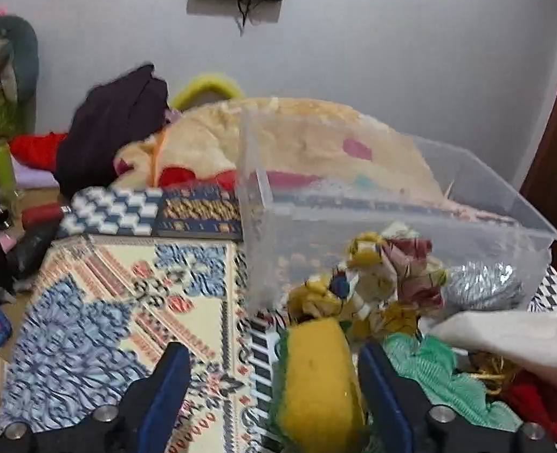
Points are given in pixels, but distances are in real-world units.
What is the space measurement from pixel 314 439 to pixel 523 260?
0.702 feet

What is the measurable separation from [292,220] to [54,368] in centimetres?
15.3

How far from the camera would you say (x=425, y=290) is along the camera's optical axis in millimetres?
168

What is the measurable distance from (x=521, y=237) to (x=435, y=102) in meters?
1.774

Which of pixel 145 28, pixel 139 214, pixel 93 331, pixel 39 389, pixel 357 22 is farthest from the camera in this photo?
pixel 357 22

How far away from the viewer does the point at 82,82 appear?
51.29 inches

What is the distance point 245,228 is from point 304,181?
0.373ft

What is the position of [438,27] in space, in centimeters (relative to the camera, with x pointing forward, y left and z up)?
(138.9, -84.0, 109.1)

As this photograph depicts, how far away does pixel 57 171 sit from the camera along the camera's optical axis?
67.3 centimetres

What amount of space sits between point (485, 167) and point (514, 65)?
6.616ft

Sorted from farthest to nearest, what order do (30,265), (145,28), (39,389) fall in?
(145,28) > (30,265) > (39,389)

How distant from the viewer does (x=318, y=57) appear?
4.777ft

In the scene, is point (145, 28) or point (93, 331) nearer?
point (93, 331)

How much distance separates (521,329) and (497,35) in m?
2.112

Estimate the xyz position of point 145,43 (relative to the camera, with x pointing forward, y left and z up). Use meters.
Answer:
(1.281, 0.601, 0.862)

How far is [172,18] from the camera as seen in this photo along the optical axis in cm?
124.0

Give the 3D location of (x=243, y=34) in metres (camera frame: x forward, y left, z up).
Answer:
(1.345, 0.154, 0.892)

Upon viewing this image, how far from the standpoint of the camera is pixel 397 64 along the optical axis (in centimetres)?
150.7

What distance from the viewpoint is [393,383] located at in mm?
84

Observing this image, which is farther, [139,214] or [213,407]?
[139,214]

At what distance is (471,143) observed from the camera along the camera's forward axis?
1.825m

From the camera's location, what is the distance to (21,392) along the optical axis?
0.122m

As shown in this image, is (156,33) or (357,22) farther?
(357,22)
